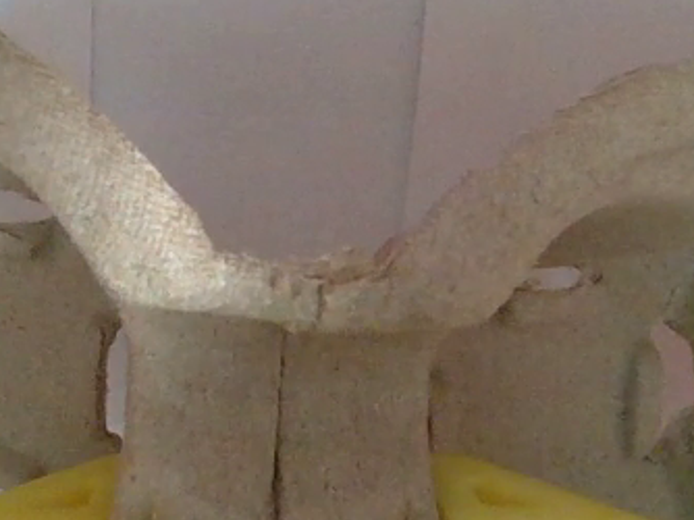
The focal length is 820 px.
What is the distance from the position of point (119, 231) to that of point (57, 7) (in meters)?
0.111

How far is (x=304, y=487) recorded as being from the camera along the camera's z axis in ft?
0.226

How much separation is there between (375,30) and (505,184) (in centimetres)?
10.1

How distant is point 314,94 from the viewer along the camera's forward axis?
16.3 centimetres

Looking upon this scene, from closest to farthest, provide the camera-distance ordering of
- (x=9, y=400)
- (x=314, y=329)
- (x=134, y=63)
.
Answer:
(x=314, y=329) → (x=9, y=400) → (x=134, y=63)

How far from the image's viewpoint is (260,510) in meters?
0.068

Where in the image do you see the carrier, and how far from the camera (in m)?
(281,292), 0.064 m

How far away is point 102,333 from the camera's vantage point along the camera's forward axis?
10.5 centimetres

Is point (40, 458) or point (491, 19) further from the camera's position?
point (491, 19)

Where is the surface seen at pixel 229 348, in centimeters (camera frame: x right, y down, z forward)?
(-1.0, 0.7, 6.7)

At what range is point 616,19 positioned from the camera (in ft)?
0.535

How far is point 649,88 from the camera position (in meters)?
0.069

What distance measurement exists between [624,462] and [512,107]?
7.1cm

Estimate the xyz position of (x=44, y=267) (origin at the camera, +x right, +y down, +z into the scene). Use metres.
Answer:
(-0.040, 0.001, 0.105)

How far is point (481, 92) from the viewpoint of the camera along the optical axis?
16.5cm

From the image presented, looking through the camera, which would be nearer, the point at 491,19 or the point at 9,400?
the point at 9,400

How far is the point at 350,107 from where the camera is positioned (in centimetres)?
16.4

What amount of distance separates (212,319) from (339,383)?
12mm
